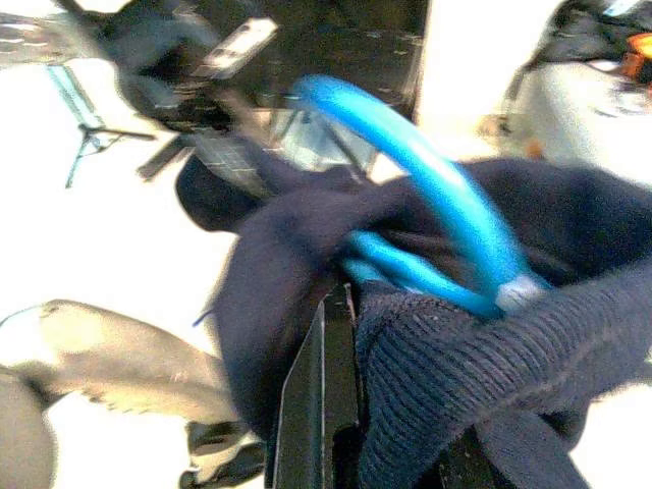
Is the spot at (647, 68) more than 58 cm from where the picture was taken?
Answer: Yep
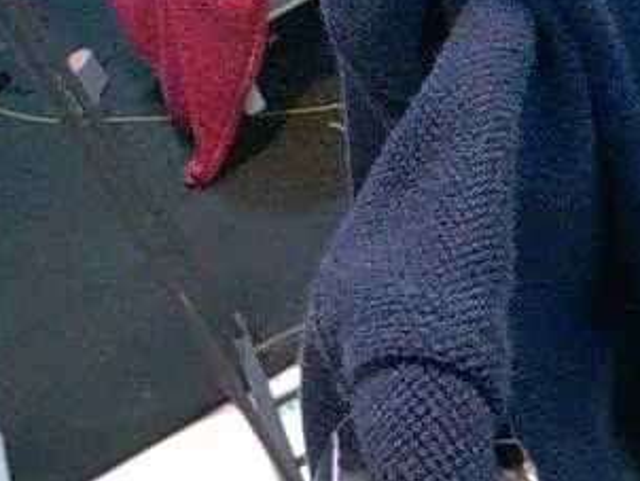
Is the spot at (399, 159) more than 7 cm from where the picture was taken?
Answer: Yep
